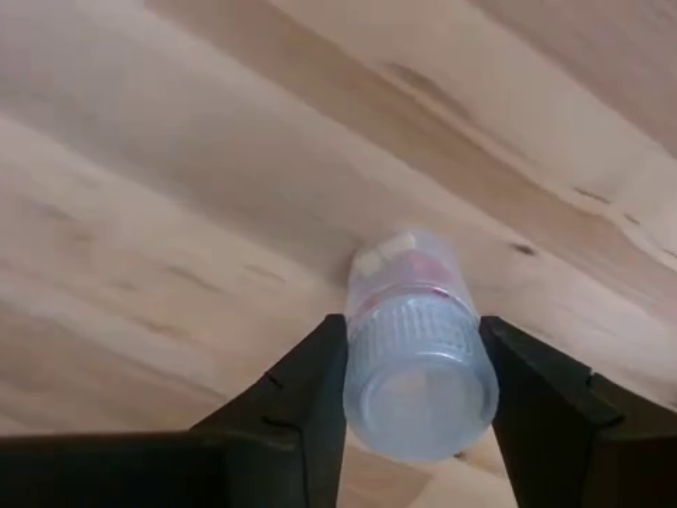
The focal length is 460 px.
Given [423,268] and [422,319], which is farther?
[423,268]

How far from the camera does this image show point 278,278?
0.478 ft

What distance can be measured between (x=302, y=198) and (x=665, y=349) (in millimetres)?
141

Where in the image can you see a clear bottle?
(415, 370)

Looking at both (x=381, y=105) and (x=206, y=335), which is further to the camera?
(x=206, y=335)

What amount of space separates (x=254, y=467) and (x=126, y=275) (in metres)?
0.117

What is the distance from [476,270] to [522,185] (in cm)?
3.0

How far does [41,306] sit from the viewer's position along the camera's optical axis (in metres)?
0.150

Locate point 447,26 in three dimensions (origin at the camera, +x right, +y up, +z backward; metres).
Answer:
(0.028, 0.059, -0.116)

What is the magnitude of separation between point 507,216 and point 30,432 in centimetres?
18.0

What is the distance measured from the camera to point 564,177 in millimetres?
132

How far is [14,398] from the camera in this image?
0.164 metres

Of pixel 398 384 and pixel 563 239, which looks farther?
pixel 563 239

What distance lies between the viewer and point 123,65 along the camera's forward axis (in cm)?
12.1

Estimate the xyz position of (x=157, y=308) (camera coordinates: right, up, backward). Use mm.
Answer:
(-57, -17, -150)

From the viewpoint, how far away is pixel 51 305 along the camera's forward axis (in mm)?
150

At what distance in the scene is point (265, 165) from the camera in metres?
0.131

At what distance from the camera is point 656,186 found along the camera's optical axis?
13.3cm
